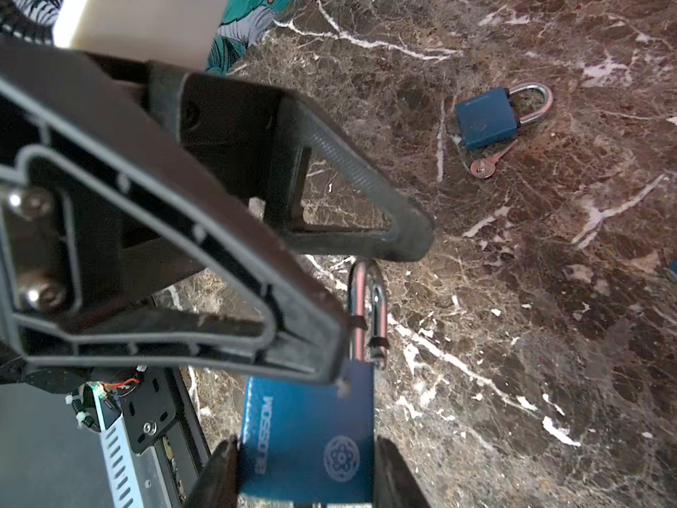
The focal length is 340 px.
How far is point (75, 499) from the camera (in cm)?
38.4
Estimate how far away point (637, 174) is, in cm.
23.9
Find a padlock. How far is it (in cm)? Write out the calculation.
Pixel: (489, 121)
Endpoints: (498, 88), (514, 136)
Apparent size = sqrt((514 - 498)^2 + (136 - 88)^2) = 51 px
Actual size: about 4.4 cm
Depth = focal length * actual size / apparent size = 340 * 4.4 / 51 = 29.3 cm
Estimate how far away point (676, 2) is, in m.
0.26
